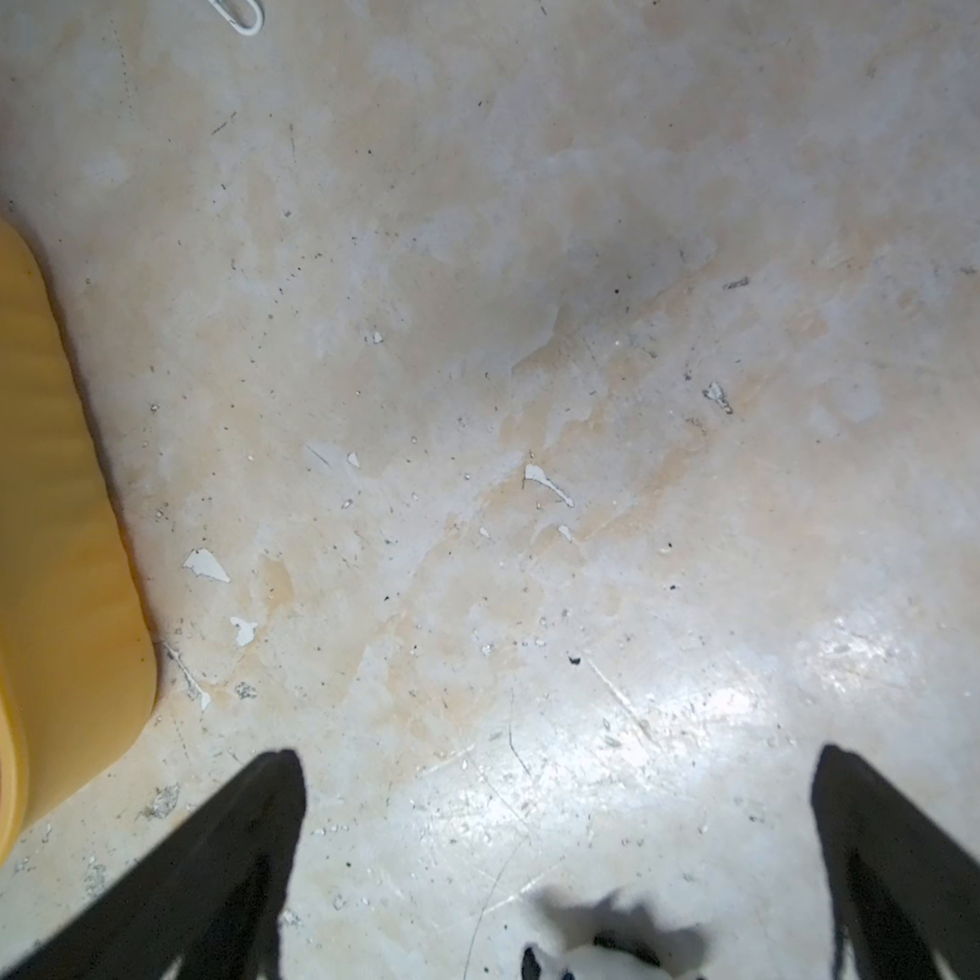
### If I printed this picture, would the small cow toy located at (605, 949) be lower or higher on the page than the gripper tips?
lower

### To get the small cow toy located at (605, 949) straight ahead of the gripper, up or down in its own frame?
down

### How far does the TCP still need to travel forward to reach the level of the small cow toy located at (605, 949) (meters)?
0.046

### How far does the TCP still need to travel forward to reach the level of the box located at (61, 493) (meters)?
0.118

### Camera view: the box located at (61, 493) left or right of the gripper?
left

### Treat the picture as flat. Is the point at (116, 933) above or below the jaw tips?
below

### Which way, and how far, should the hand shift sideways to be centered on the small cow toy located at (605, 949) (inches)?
right 1.0

